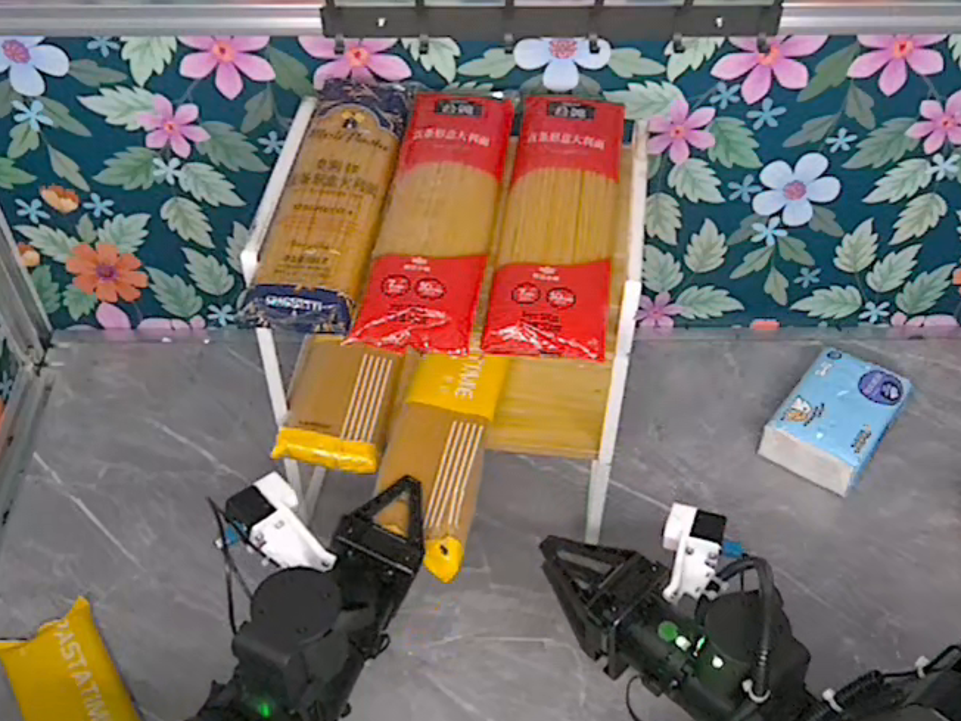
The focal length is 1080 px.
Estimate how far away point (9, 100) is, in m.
1.038
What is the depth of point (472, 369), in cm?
92.8
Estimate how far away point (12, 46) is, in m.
0.996
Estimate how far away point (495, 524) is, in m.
1.065
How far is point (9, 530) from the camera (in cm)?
108.6
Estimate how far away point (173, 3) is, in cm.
95.8
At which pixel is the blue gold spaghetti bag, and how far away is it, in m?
(327, 217), 0.818 m
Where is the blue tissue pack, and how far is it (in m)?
(833, 425), 1.077 m
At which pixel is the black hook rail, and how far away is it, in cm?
(422, 24), 93.4 cm
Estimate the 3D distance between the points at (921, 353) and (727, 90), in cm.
40.0
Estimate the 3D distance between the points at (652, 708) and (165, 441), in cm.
61.2
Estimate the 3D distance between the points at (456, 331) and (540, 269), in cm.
8.1
